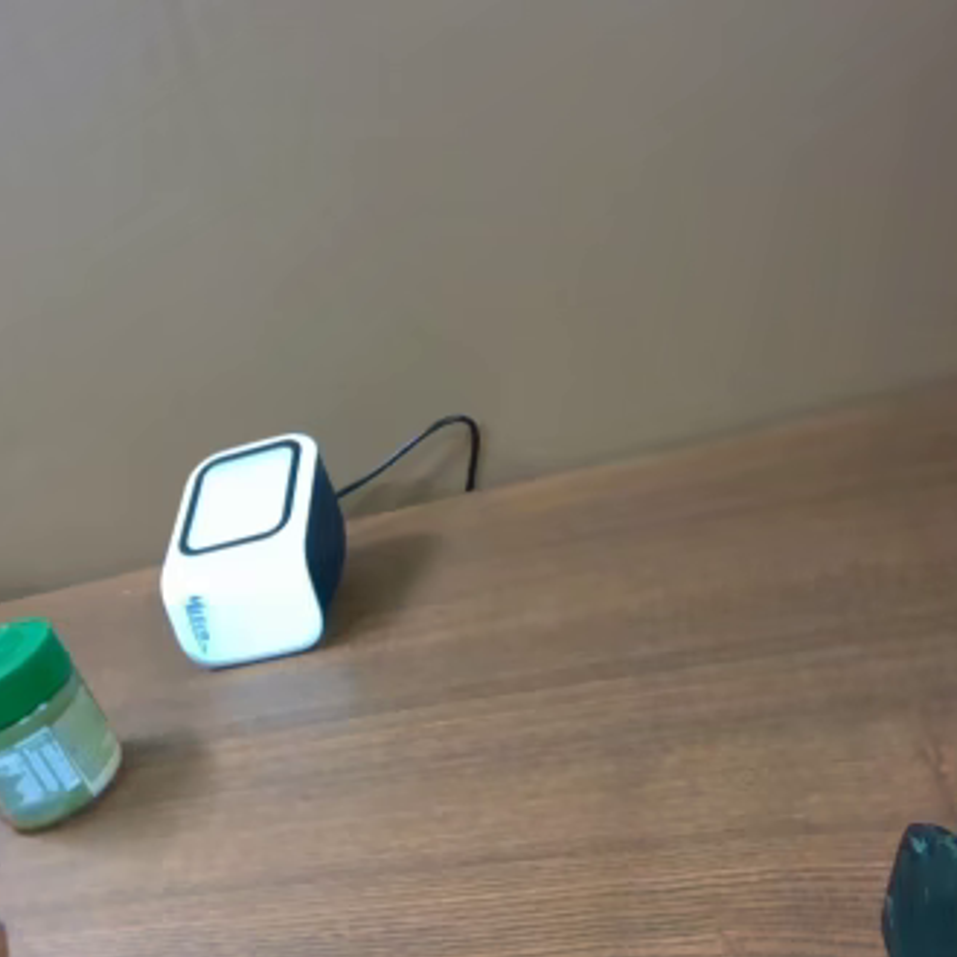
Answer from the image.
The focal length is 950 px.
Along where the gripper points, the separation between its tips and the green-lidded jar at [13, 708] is 0.281 m.
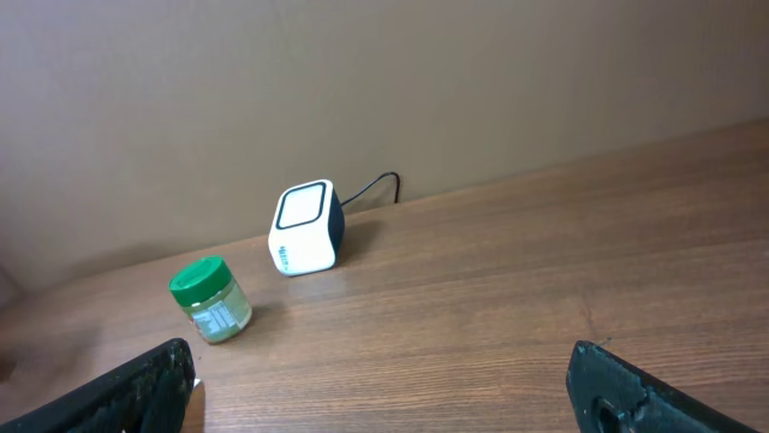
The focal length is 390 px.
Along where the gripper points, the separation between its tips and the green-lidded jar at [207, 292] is 0.281 m.
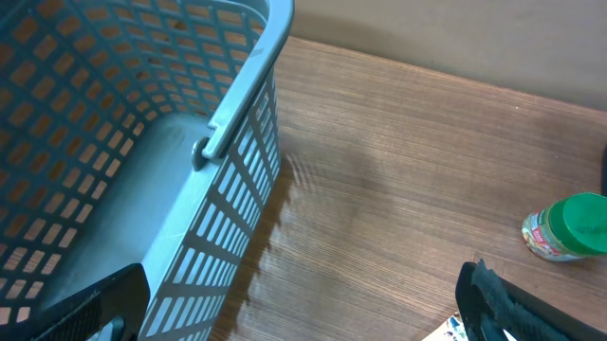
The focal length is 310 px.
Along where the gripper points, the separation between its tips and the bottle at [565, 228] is 0.200 m.
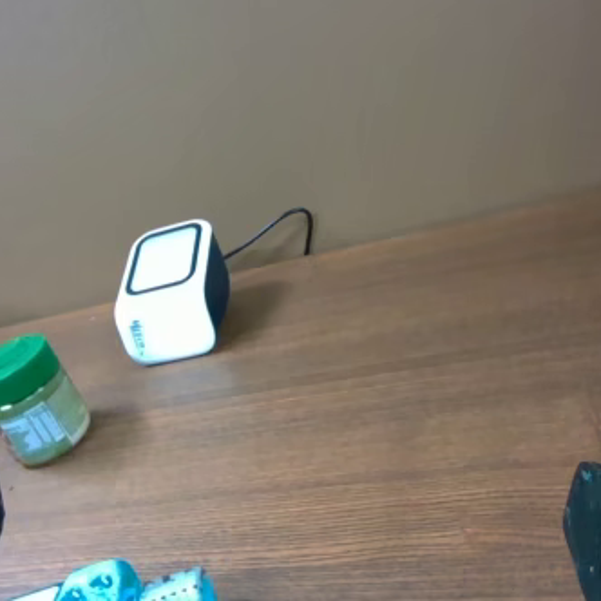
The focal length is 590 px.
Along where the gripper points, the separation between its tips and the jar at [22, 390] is 0.281 m.
